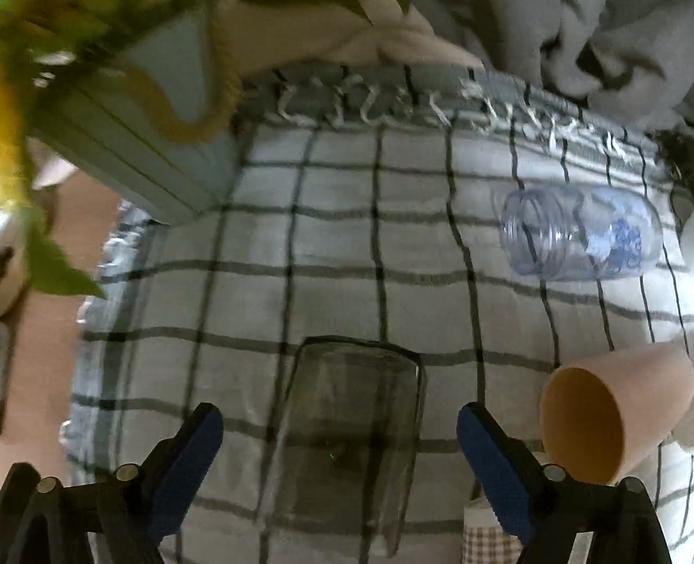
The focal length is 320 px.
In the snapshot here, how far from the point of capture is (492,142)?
0.26 metres

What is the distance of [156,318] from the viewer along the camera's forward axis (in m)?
0.20

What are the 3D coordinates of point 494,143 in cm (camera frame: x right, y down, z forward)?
(13.5, -13.1, 25.5)

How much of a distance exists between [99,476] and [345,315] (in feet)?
0.73

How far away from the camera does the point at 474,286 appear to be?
0.20 m

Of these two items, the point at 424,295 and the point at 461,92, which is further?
the point at 461,92

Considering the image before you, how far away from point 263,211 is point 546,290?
214 millimetres

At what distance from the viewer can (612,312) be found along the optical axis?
0.18 meters

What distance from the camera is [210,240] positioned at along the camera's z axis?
23.0cm

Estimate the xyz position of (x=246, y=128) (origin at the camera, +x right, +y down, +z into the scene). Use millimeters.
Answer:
(-99, -158, 286)

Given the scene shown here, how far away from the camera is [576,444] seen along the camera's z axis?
12.5cm

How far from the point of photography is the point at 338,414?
0.17 meters

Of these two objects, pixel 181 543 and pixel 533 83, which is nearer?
pixel 181 543

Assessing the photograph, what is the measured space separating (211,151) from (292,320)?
0.14 m

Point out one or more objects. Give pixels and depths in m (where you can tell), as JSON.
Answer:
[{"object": "plastic jar", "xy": [579, 234], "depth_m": 0.152}, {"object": "pink cup", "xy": [616, 413]}, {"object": "glass cup", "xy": [349, 439]}, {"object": "checked cloth", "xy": [333, 283], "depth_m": 0.203}]

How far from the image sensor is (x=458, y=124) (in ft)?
0.87

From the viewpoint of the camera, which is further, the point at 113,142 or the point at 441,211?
the point at 441,211

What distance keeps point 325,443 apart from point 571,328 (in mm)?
176
